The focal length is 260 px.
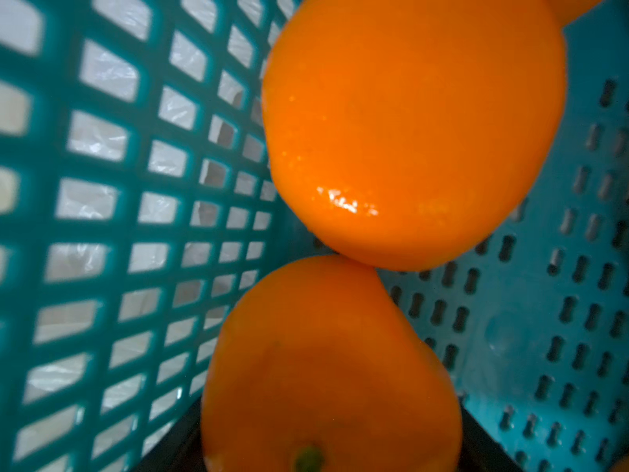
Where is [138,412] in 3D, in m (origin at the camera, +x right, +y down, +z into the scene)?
(-0.051, 0.048, 0.079)

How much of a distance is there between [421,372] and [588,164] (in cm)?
10.1

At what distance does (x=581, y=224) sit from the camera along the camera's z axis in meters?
0.098

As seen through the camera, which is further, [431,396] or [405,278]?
[405,278]

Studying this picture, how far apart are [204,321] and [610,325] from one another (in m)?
0.152

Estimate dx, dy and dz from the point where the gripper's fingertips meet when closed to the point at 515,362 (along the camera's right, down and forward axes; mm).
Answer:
(77, -3, 8)

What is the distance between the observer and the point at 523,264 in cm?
10.1

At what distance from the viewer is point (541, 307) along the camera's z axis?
10.1 cm

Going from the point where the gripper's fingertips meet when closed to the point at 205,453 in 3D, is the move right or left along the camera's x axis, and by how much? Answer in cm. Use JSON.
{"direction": "left", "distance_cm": 3.0}

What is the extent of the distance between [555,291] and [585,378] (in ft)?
0.112

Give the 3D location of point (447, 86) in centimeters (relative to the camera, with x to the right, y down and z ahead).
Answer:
(2.6, -2.7, 5.0)

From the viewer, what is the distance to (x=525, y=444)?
0.104 metres

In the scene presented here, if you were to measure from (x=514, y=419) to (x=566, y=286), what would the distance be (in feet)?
0.177

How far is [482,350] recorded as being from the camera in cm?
10.5

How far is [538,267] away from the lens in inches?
3.96

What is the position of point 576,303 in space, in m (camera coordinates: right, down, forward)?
(0.102, 0.024, 0.099)

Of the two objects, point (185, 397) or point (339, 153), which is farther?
point (185, 397)

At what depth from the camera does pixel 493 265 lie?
0.337 feet

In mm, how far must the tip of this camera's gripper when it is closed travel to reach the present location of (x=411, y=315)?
44

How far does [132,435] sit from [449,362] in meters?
0.113

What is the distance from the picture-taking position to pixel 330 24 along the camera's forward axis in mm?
54

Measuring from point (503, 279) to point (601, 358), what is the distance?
47 mm

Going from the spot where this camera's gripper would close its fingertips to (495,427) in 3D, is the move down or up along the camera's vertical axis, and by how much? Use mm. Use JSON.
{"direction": "down", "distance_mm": 23}

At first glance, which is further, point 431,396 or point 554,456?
point 554,456

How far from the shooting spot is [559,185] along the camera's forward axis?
98 millimetres
